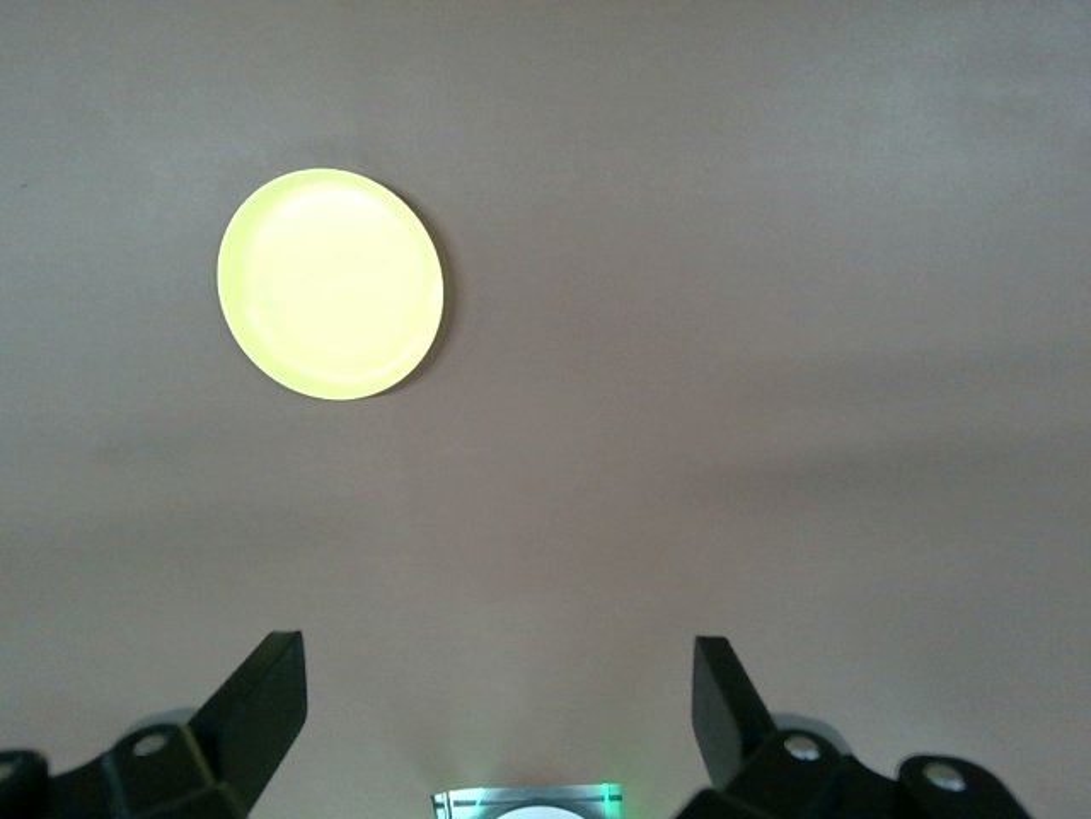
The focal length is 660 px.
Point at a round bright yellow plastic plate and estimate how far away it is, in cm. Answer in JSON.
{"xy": [331, 280], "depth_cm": 54.3}
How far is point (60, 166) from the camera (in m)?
0.530
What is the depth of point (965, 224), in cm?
52.5
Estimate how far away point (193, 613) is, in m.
0.633
